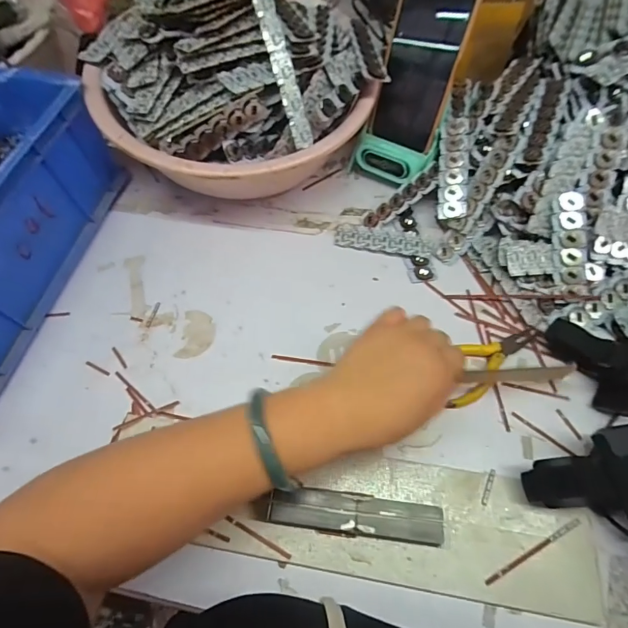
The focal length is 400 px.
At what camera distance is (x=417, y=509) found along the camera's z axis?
12.07 inches

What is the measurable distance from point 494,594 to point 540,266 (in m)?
0.295

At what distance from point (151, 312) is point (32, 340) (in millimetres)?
124

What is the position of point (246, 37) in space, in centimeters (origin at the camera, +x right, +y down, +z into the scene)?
(-6.6, -27.0, 39.2)

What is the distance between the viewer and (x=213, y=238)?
18.84 inches

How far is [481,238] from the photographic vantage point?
0.447 m

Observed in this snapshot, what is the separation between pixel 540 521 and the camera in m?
0.317

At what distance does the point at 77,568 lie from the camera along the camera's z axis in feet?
0.720

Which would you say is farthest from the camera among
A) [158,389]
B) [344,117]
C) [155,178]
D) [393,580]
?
[155,178]

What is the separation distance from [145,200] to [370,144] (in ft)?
0.959

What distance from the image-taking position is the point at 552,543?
30.9 cm

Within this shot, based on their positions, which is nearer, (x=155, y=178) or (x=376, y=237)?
(x=376, y=237)

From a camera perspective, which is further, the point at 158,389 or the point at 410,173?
the point at 410,173

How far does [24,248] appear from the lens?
0.408m

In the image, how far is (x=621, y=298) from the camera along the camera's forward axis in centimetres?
39.6

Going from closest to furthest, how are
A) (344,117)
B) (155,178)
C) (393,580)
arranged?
1. (393,580)
2. (344,117)
3. (155,178)

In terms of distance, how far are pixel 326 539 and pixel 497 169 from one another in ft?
1.287

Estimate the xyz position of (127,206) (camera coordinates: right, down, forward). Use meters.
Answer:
(-0.237, -0.137, 0.513)

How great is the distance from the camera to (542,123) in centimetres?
41.9

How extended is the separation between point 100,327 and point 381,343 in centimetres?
30.6

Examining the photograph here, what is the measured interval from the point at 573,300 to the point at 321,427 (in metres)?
0.303

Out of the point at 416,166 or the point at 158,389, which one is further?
the point at 416,166

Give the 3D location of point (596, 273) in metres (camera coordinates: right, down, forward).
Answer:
(0.289, -0.042, 0.412)
